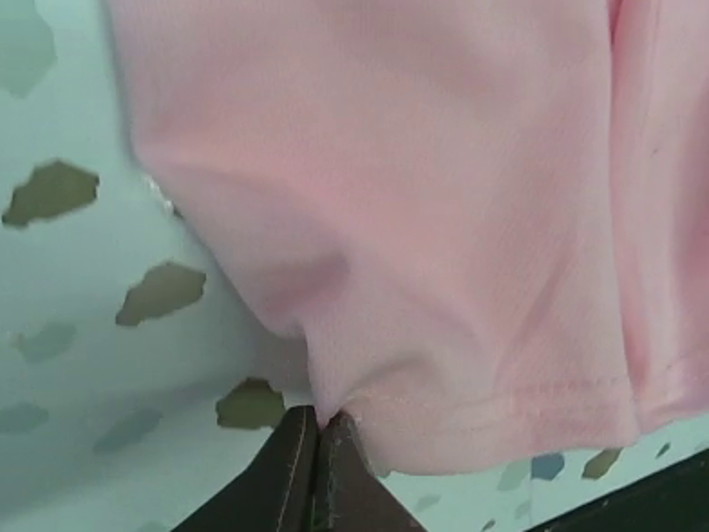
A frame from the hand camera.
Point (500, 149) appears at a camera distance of 170 mm.
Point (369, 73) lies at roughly 154 mm from the camera.
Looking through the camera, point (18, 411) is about 149 mm away.
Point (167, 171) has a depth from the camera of 142 mm.
